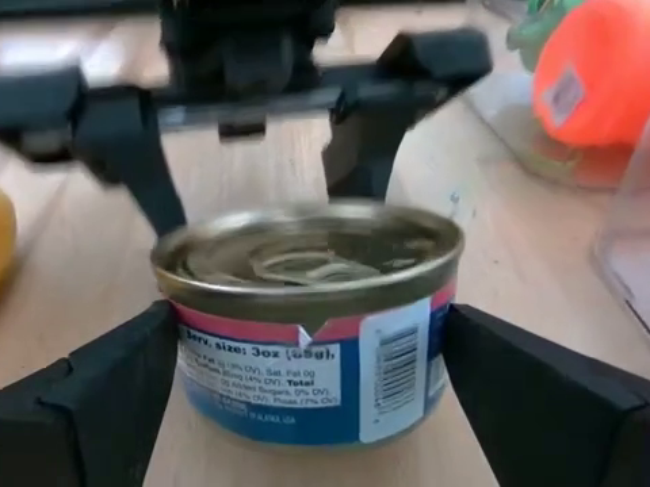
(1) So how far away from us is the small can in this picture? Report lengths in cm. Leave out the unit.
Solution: 8.9
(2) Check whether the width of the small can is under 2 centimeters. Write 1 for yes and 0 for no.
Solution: 0
